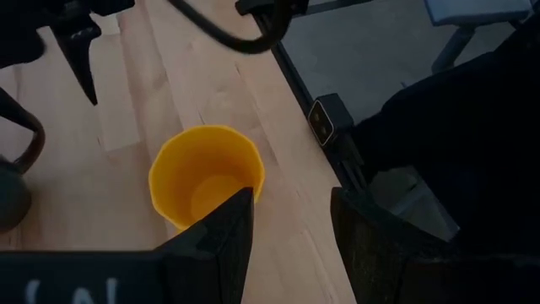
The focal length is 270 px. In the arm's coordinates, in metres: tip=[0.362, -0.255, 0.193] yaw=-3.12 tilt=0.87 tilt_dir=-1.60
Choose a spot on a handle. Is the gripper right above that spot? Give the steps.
Handle: at (13, 113)
Spot straight below the gripper: (273, 268)
Gap right in the picture: about -0.213 m
Gap up in the picture: about 0.100 m
Picture right, in the arm's axes = (cos(yaw), sin(yaw)) = (cos(-3.12), sin(-3.12)) = (-1.000, -0.022)
Picture up, in the arm's axes = (-sin(yaw), cos(yaw)) = (0.022, -1.000)
Move = gap right * picture right + gap up * picture up = -0.213 * (-1.000, -0.022) + 0.100 * (0.022, -1.000) = (0.215, -0.095) m
Goal = tip + move = (0.362, -0.255) + (0.215, -0.095) = (0.577, -0.350) m
Length of the move = sqrt(0.215^2 + (-0.095)^2) = 0.235 m
Lined up (within 0.02 m)? 0.235 >= 0.02, so no
